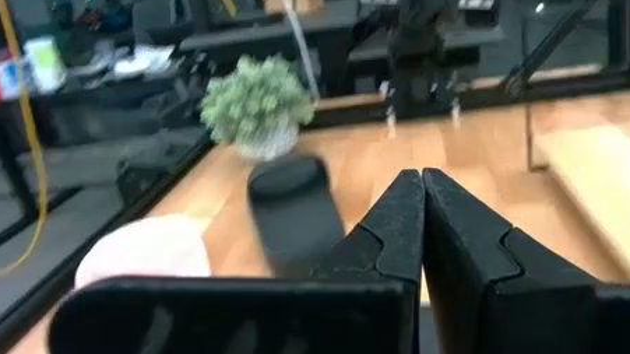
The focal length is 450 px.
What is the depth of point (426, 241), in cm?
8.6
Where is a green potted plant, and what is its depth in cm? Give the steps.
Position in the image: (256, 102)
Opposite edges: (213, 139), (300, 81)
Apparent size = sqrt((300 - 213)**2 + (139 - 81)**2) = 105 px
True size ~ 14.8 cm
Distance from the camera = focal length * true size / apparent size = 450 * 14.8 / 105 = 63.4 cm
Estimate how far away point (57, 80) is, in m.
2.118
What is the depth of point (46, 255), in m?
2.266
